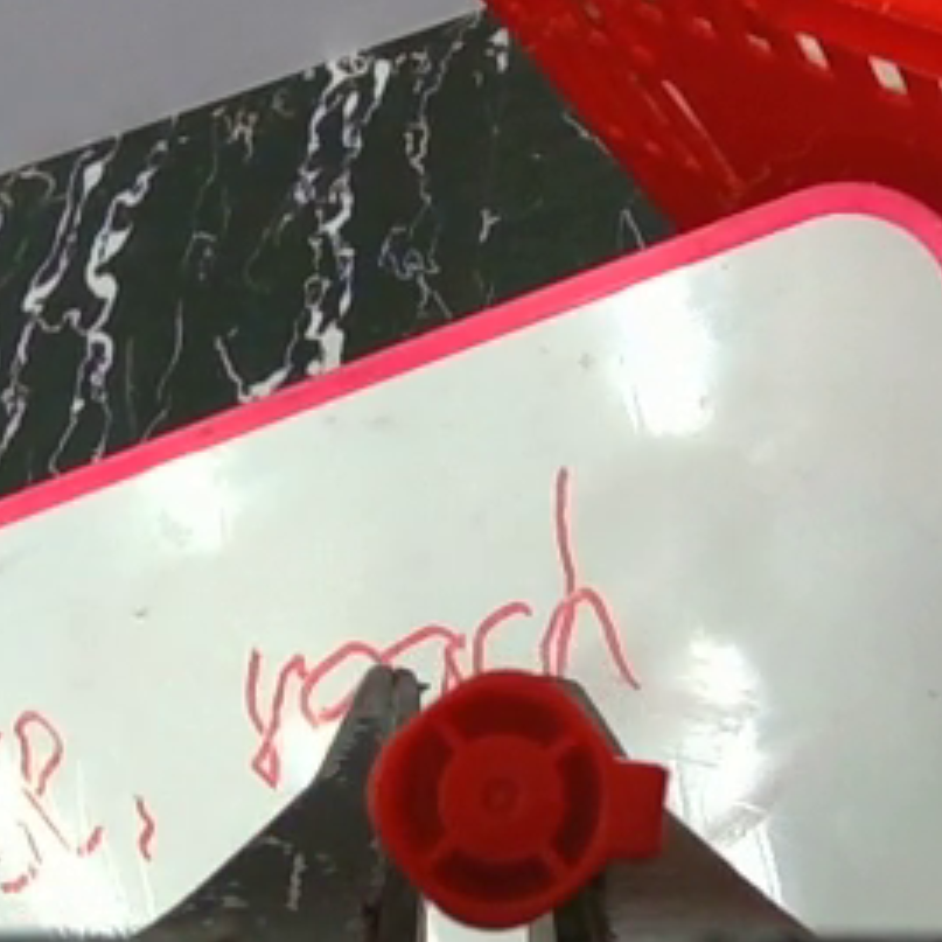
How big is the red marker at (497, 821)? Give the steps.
Actual size ≈ 1.7 cm
Opposite edges: (423, 896), (602, 718)
Size in pixels = sqrt((602 - 423)^2 + (896 - 718)^2) = 252 px
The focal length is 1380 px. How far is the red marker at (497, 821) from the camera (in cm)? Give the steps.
Depth = focal length * actual size / size in pixels = 1380 * 1.7 / 252 = 9.3 cm
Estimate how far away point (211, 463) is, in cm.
29.7
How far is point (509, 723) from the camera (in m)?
0.09
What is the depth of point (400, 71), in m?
0.64
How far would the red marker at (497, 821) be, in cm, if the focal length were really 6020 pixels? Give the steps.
Depth = focal length * actual size / size in pixels = 6020 * 1.7 / 252 = 40.6 cm
